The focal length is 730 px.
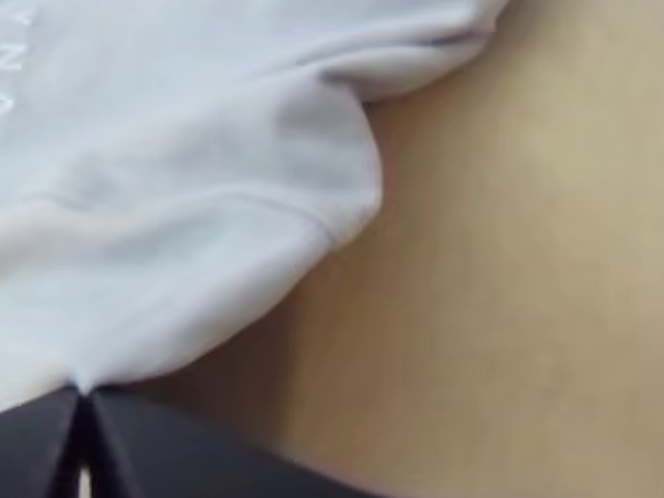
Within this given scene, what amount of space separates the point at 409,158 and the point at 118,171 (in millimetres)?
74

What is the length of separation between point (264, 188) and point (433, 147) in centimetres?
4.7

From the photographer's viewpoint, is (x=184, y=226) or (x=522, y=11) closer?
(x=184, y=226)

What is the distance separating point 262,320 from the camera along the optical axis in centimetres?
18.5

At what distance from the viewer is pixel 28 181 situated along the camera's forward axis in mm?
194

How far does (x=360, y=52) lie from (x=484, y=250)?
56mm

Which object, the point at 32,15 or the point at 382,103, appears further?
the point at 32,15

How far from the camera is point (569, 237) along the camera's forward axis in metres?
0.17

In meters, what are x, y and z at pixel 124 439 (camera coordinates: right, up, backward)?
(-0.021, -0.021, -0.075)

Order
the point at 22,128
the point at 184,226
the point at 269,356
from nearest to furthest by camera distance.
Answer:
the point at 184,226, the point at 269,356, the point at 22,128

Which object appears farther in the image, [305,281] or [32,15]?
[32,15]

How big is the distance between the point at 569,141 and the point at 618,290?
0.04m

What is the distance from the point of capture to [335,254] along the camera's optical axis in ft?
0.61

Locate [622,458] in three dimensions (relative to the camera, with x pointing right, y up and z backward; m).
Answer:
(0.073, -0.049, -0.162)

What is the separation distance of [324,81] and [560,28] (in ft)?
0.23

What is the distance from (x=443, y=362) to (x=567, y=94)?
0.07 metres

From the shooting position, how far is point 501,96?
0.606ft

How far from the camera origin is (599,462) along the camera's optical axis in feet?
0.54

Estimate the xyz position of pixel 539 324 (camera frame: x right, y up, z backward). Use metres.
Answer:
(0.051, -0.018, -0.173)

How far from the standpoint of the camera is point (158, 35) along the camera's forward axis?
205 millimetres

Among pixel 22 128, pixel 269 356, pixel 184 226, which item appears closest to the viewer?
pixel 184 226

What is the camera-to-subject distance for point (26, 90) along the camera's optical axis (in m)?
0.21

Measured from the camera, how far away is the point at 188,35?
0.664 feet
